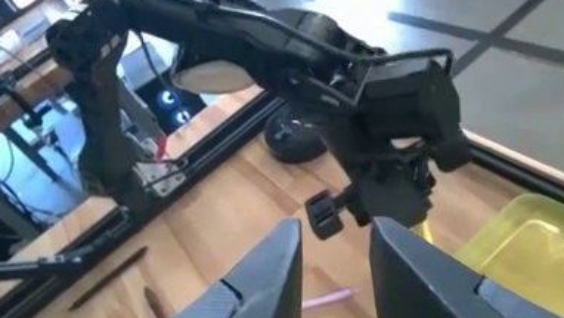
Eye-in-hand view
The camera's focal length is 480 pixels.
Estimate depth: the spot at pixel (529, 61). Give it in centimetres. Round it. Approximately 192 centimetres.
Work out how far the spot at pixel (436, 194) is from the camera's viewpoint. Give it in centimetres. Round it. 59 centimetres or so.
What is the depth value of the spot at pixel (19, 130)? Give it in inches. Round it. Its depth is about 99 inches.
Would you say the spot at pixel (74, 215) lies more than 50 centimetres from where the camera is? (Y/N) Y
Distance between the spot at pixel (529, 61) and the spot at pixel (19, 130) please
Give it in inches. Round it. Somewhere around 96 inches.
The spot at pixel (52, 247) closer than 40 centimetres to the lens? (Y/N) N
